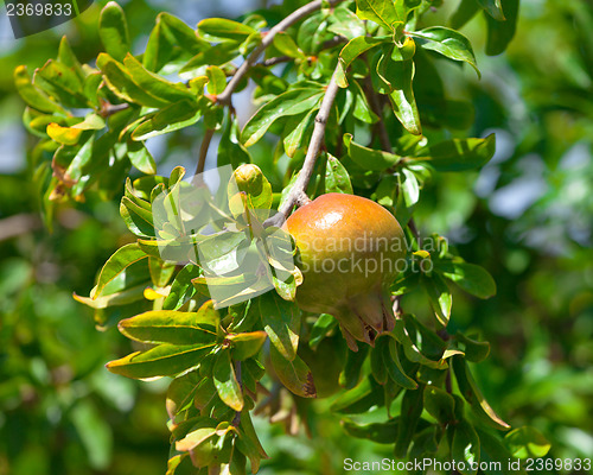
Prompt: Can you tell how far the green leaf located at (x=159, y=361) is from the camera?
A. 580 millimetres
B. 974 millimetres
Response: A

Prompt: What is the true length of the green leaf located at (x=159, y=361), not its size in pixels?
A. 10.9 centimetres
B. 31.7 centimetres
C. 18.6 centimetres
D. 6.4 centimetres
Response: D

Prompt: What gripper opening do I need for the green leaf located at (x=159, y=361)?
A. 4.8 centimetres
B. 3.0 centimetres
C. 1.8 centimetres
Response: C

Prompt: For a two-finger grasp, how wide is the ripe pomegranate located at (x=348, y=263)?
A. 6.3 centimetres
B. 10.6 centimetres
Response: A

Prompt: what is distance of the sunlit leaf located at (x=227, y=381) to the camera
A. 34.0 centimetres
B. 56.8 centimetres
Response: B

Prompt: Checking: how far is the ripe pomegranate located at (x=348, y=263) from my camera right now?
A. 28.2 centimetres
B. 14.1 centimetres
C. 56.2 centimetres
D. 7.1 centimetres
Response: C

